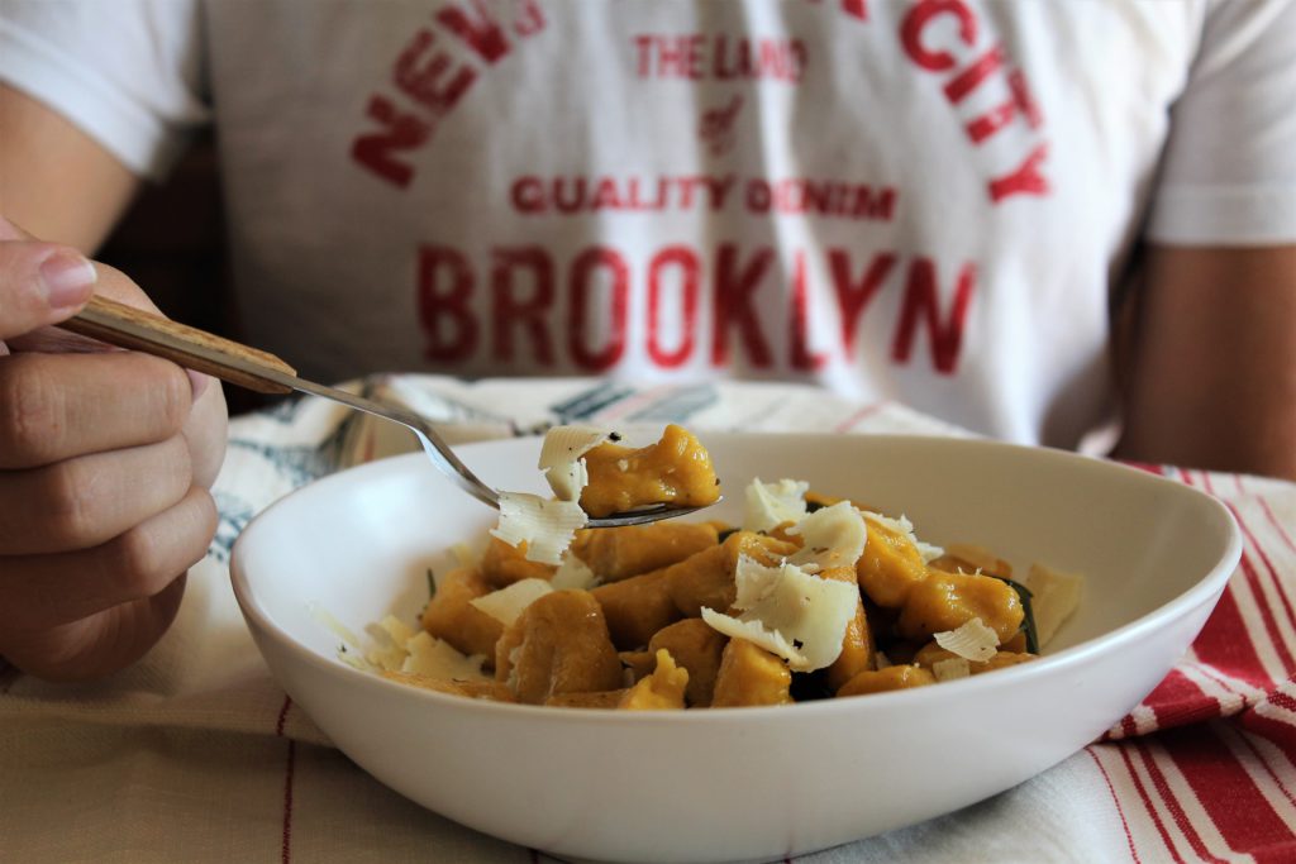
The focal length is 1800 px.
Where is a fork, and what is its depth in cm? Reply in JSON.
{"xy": [286, 378], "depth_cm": 41.8}
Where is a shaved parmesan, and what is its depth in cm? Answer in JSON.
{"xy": [794, 611], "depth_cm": 40.5}
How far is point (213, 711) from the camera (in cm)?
44.6
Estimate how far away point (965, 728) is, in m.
0.360
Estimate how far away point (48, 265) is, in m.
0.383
